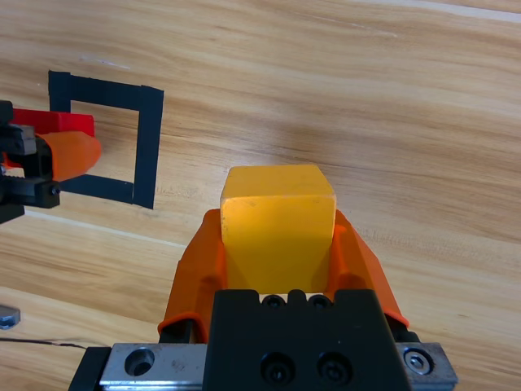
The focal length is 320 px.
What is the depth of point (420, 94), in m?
0.233
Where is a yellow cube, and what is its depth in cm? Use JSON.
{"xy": [278, 208], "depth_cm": 11.4}
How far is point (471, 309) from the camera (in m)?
0.271
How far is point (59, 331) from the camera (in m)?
0.336
